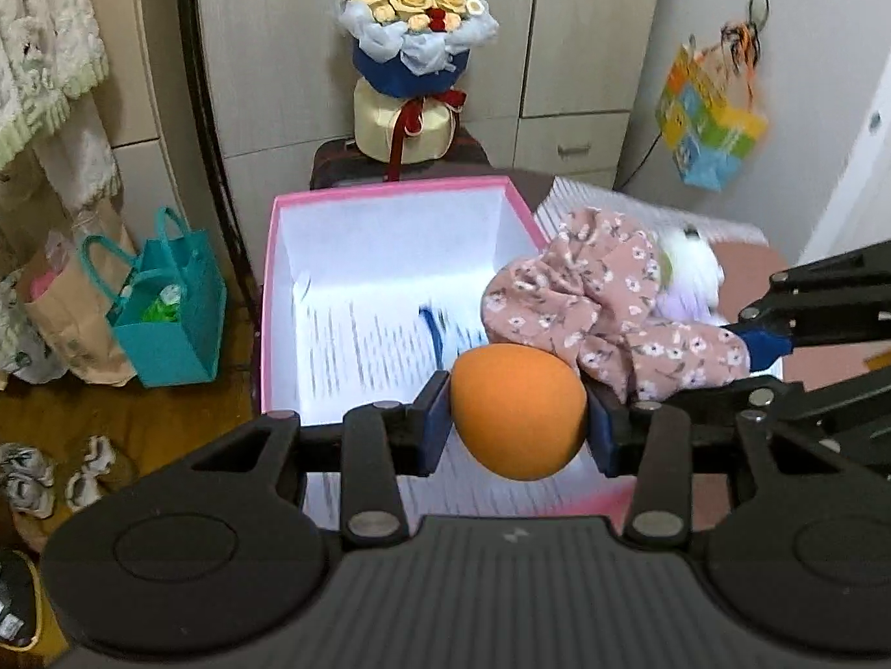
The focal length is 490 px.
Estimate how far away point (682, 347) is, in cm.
13.7
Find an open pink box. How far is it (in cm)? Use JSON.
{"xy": [267, 286], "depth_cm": 29.5}
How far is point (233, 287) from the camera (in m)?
1.150
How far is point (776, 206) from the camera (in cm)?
86.3
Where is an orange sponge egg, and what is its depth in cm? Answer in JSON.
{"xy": [517, 409], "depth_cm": 12.1}
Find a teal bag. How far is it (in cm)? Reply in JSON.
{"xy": [170, 318], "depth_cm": 77.5}
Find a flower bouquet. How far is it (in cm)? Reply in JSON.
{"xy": [410, 58], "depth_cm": 67.4}
